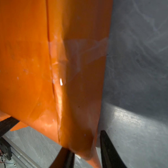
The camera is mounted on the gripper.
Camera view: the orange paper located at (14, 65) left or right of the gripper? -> Left.
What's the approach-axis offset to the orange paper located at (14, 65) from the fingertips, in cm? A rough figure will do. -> 1 cm.
